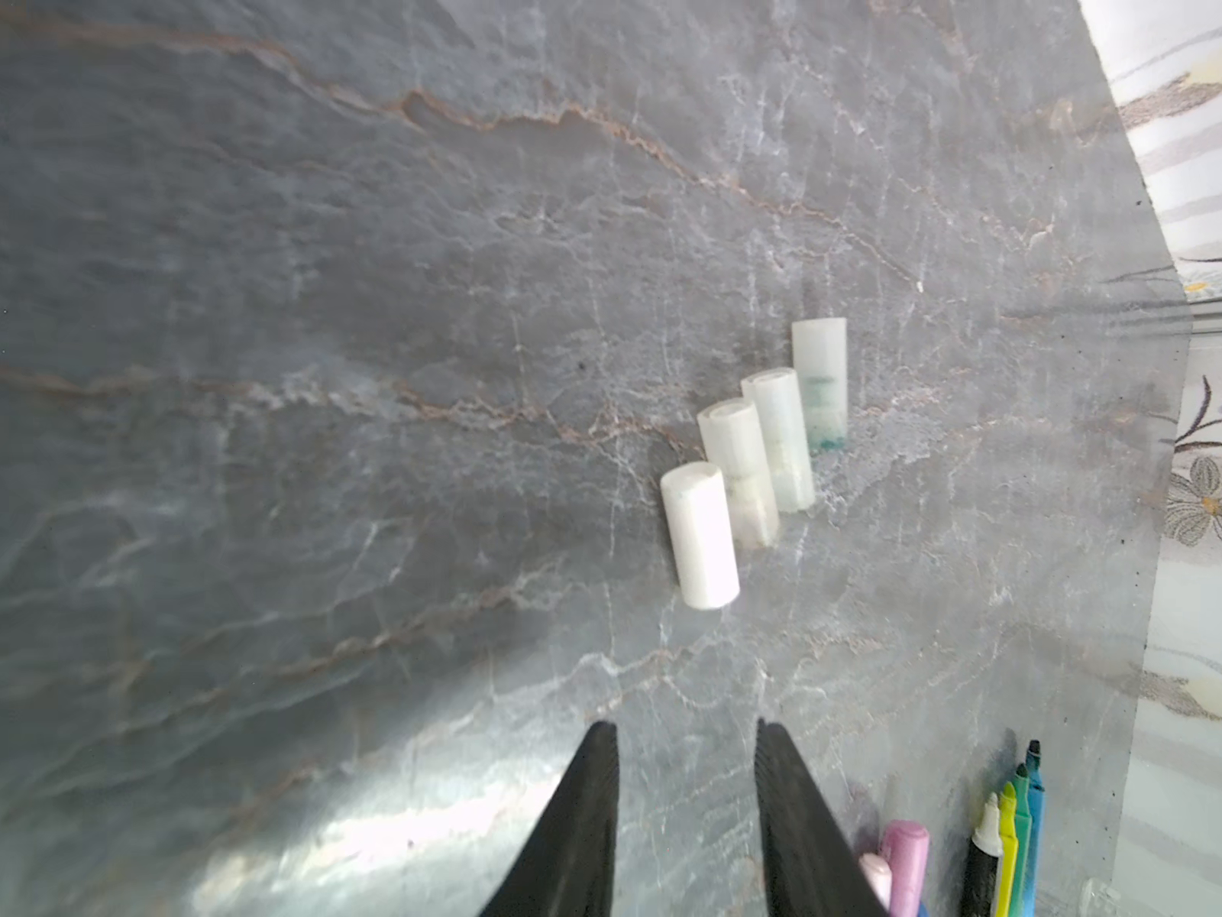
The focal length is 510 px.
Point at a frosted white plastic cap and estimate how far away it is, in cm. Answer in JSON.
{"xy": [773, 390], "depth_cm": 13.7}
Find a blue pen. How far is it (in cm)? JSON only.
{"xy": [1032, 753], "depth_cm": 31.6}
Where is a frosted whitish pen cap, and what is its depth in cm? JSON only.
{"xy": [692, 488], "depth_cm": 11.9}
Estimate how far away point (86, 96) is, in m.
0.066
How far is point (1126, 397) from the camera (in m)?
0.413
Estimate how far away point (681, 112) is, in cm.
12.4
